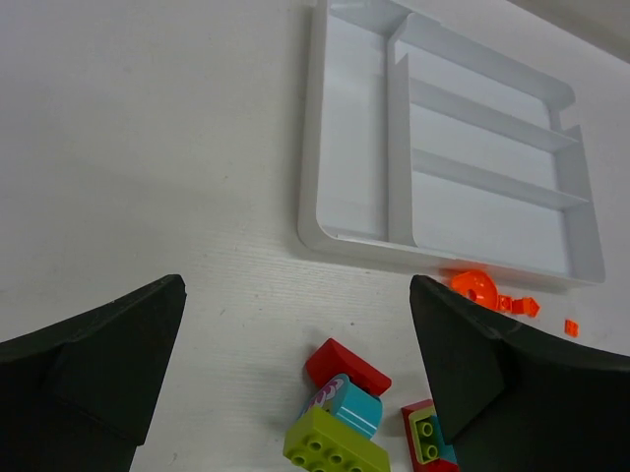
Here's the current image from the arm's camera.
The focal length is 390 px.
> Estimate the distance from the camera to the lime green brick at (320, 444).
~23.2 centimeters
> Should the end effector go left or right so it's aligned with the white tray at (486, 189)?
right
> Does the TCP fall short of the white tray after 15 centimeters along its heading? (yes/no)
yes
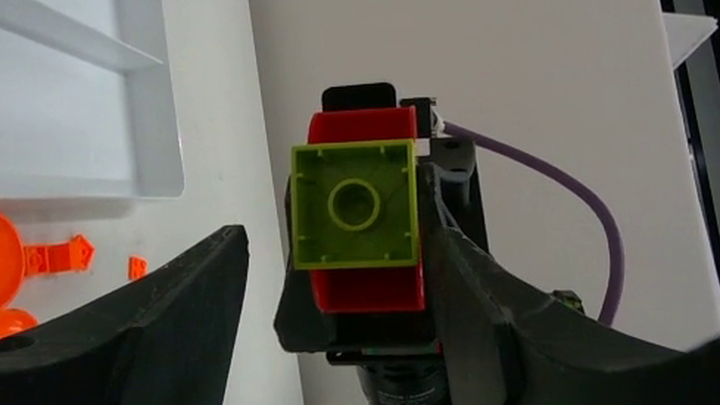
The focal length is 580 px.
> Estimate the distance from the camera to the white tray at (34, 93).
~32.4 centimeters
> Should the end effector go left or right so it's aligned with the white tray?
left
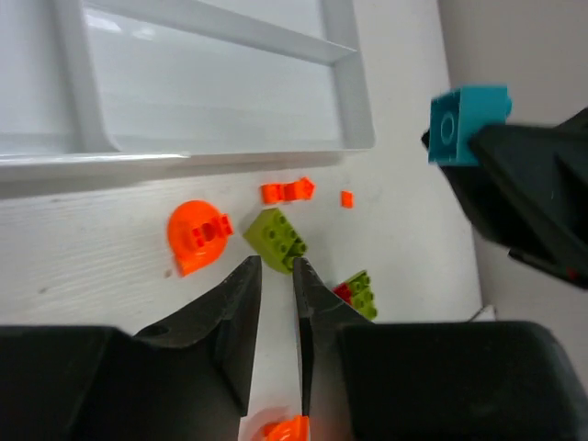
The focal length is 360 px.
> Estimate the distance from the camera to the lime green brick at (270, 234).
~28.3 centimeters
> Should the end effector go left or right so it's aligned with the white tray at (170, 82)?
left
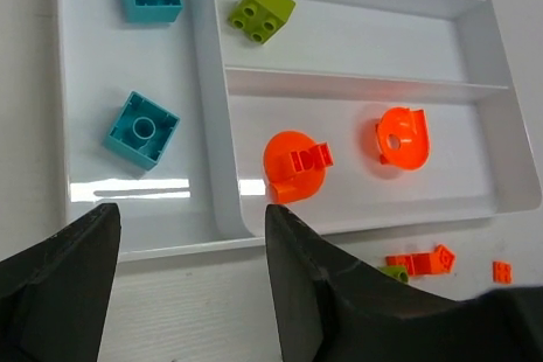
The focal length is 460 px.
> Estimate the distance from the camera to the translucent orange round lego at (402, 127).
~33.5 centimeters
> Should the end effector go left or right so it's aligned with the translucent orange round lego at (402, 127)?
right
